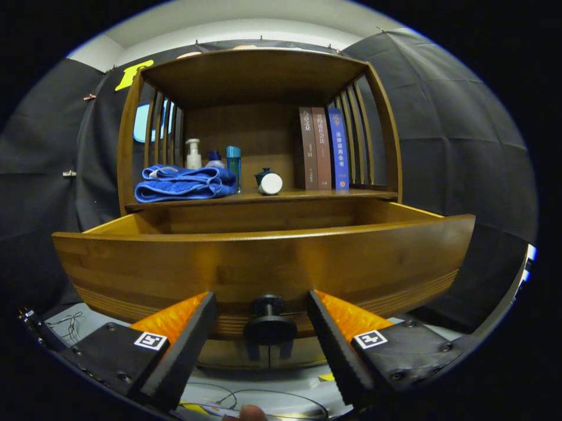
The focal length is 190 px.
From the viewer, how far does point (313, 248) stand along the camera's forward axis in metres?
0.14

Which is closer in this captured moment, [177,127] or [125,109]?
[125,109]

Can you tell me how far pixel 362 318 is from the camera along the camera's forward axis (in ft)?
0.29

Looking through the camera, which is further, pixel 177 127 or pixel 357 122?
pixel 177 127

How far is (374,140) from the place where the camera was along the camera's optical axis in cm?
89.2

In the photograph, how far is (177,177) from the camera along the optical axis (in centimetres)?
30.3

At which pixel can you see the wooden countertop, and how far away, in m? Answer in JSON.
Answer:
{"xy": [288, 196], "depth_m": 0.302}

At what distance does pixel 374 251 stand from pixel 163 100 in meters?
0.61

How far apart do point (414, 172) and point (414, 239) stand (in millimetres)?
802

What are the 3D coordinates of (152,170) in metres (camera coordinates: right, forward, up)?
(-0.245, 0.303, 0.093)

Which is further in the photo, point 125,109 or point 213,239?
point 125,109

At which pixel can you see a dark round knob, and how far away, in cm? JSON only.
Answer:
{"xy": [269, 324], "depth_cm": 10.6}

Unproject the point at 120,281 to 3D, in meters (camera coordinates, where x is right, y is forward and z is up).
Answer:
(-0.155, 0.125, -0.079)

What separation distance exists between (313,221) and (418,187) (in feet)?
2.11

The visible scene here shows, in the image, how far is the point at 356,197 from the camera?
0.32m

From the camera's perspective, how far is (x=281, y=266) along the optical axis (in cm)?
13.6

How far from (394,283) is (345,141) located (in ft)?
1.45

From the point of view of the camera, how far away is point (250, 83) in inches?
17.04

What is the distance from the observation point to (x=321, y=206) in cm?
44.1

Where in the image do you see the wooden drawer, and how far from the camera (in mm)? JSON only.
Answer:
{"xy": [259, 262], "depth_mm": 134}

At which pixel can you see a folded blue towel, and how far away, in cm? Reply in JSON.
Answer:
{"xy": [183, 183], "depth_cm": 29.6}
